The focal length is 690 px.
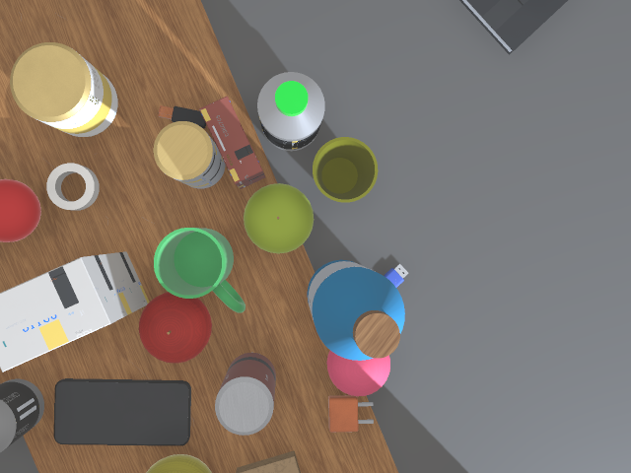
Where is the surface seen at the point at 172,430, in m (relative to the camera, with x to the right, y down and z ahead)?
(-0.154, 0.209, 0.740)

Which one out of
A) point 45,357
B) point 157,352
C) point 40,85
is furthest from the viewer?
point 45,357

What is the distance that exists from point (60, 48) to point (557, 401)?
2.077ft

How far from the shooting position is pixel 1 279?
0.740 m

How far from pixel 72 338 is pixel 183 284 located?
161 mm

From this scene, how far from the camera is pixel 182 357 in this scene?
0.692 m

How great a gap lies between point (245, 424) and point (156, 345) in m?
0.130

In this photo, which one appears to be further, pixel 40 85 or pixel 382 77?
pixel 382 77

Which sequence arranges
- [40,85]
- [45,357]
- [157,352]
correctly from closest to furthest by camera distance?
1. [40,85]
2. [157,352]
3. [45,357]

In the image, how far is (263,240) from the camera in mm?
694

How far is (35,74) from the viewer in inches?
24.87

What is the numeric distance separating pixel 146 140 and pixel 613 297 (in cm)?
54.6

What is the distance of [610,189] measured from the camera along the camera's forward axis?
768mm

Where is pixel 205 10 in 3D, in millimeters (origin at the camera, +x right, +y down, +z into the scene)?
(-120, -246, 748)

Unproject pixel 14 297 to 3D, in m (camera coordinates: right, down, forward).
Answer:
(-0.253, 0.051, 0.577)

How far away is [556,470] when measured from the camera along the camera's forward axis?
76.8 cm

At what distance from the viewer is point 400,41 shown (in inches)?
29.82

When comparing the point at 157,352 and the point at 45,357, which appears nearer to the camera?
the point at 157,352

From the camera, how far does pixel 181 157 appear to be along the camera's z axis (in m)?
0.614

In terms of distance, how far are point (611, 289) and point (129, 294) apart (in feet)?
1.716

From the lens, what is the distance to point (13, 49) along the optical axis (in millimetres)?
739

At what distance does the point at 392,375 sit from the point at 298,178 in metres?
0.241

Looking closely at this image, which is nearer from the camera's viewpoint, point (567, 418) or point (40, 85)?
point (40, 85)
